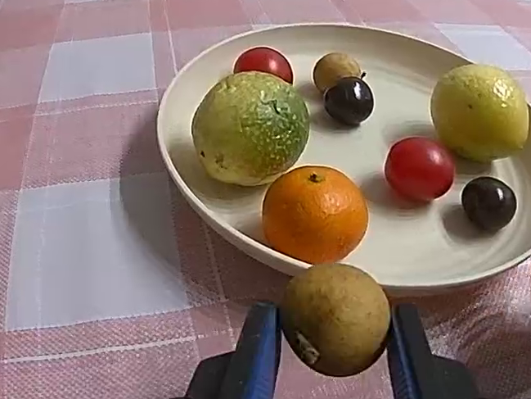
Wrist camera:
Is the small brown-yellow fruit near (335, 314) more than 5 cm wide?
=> no
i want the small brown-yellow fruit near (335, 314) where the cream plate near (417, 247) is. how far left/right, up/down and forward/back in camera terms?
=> right by 3.5 cm, up by 0.3 cm, forward by 9.9 cm
